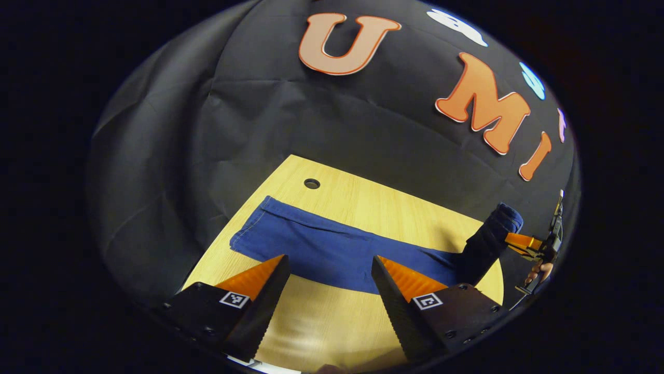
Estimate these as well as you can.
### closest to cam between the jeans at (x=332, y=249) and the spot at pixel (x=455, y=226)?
Pretty sure it's the jeans at (x=332, y=249).

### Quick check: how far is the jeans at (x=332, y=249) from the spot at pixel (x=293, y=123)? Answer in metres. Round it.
Around 0.47 m.

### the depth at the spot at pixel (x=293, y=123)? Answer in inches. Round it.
Estimated at 21 in.

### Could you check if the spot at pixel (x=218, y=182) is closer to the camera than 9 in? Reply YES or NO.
NO

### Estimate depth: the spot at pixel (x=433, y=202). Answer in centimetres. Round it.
67 cm from the camera.

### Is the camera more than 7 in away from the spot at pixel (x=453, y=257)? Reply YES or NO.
YES

